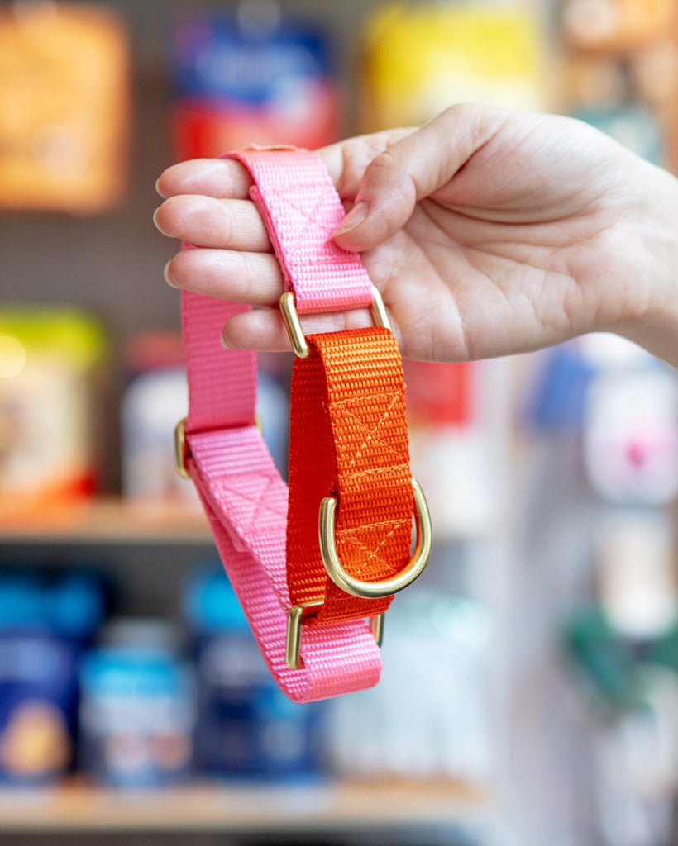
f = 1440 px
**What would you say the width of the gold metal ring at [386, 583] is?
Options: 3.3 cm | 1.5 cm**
3.3 cm

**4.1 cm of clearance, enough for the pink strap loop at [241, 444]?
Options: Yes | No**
Yes

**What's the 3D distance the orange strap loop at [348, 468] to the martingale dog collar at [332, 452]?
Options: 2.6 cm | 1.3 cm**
1.3 cm

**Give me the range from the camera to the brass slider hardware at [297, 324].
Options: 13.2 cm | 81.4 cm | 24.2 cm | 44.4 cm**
44.4 cm

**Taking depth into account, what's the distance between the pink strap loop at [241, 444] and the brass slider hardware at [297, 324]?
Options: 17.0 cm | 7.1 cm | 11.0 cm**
7.1 cm

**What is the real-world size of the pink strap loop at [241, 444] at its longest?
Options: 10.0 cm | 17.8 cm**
17.8 cm

